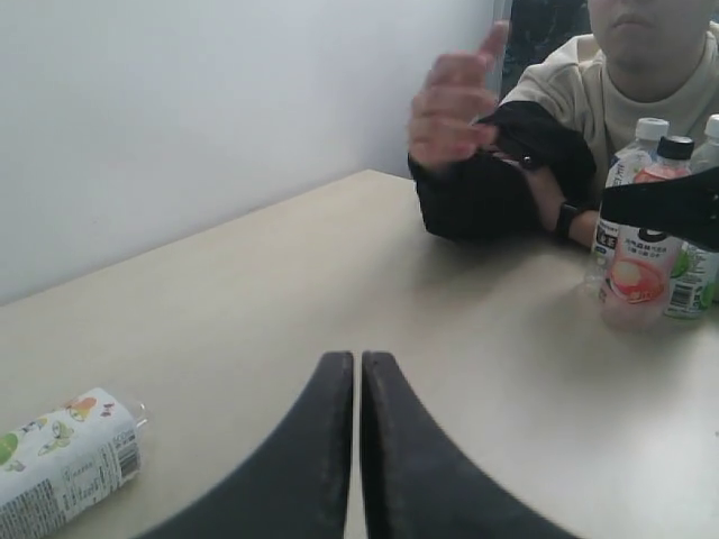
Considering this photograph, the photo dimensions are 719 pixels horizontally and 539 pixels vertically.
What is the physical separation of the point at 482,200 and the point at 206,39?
0.414 m

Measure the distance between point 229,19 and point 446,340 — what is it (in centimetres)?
50.0

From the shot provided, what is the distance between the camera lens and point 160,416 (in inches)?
18.48

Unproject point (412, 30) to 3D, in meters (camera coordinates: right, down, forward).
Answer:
(0.104, -0.404, 1.050)

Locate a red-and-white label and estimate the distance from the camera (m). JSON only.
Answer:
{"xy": [640, 263], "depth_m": 0.577}

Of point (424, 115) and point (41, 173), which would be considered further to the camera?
point (41, 173)

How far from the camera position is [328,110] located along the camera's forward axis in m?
0.944

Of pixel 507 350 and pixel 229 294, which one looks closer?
pixel 507 350

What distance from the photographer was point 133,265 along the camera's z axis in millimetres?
711

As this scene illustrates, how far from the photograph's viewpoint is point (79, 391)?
494 mm

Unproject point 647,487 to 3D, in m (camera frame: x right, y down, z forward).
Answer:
(0.215, 0.180, 0.413)

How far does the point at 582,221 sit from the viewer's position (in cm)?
75.7

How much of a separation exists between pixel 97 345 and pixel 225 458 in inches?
8.37

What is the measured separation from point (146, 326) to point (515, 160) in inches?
21.09

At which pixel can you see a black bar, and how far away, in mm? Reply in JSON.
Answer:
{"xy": [662, 208], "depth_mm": 355}

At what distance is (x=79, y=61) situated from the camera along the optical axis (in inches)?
23.83

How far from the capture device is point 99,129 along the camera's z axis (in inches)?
25.55

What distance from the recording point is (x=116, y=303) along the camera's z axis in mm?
627

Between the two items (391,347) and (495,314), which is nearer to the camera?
(391,347)
